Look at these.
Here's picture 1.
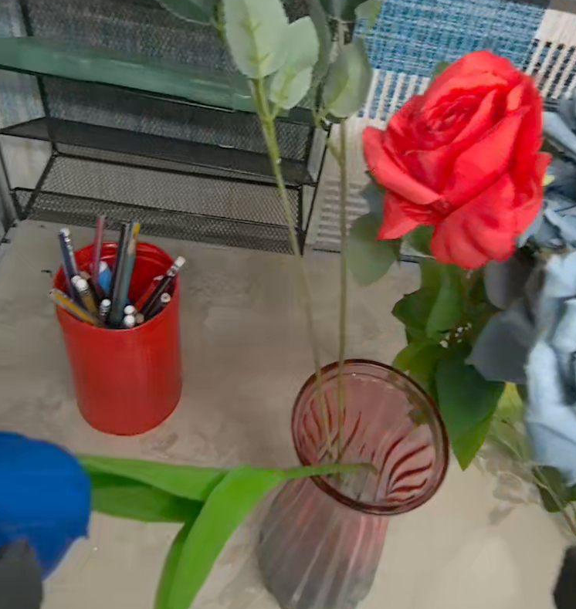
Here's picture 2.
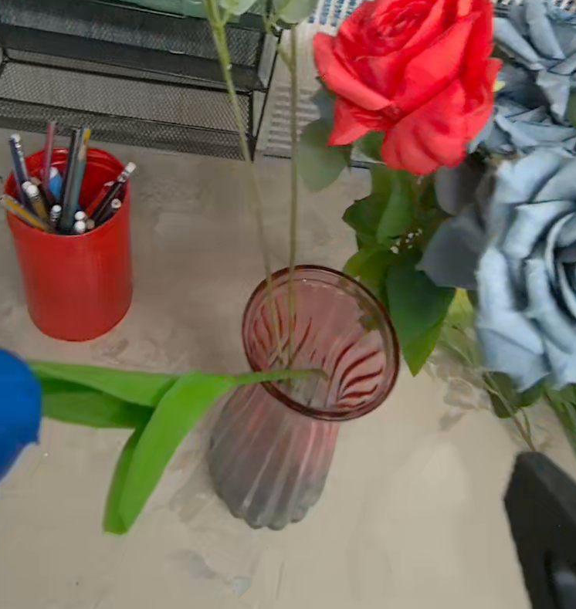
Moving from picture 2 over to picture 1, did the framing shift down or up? up
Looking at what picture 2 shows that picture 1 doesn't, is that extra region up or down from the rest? down
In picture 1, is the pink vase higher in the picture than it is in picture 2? no
